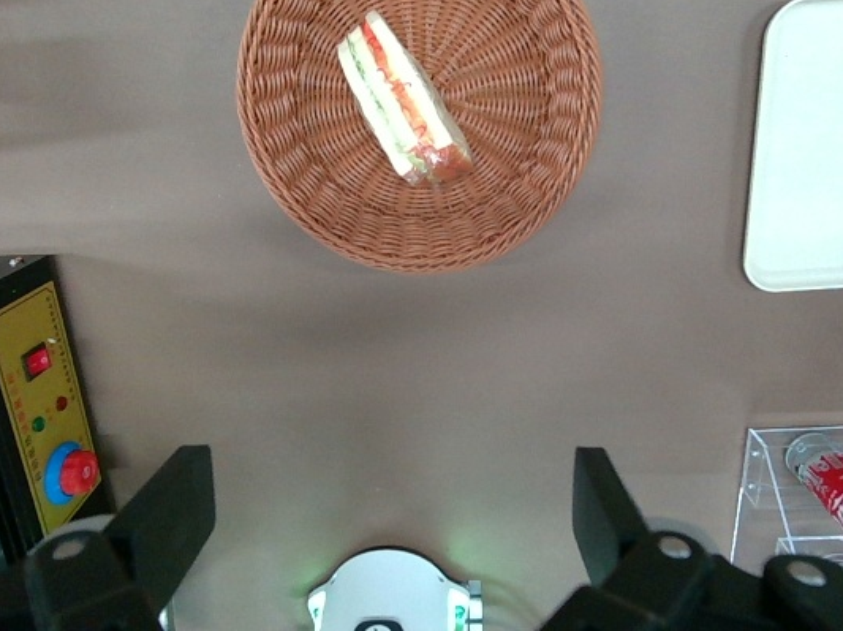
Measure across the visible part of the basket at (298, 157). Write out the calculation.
True size ≈ 28.9 cm
Edges: (238, 83), (601, 83)
Apparent size = 601 − 238 = 363 px
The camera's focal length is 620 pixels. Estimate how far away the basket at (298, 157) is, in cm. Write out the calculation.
Distance from the camera = focal length × true size / apparent size = 620 × 28.9 / 363 = 49.4 cm
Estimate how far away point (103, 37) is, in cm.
52.8
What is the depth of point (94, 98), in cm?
54.5
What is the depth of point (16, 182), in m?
0.569
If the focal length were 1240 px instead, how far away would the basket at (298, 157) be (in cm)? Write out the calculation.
Distance from the camera = focal length × true size / apparent size = 1240 × 28.9 / 363 = 98.7 cm
